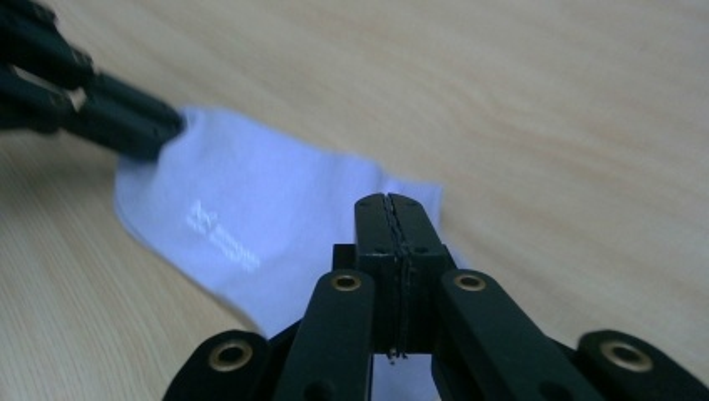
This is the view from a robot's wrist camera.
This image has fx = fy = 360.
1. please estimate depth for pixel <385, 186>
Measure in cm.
around 17cm
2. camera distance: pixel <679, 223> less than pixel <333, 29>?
yes
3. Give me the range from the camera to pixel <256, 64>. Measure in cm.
around 23cm
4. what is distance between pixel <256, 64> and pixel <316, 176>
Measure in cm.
around 11cm
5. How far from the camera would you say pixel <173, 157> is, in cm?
around 17cm
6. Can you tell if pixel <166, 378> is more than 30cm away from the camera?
no
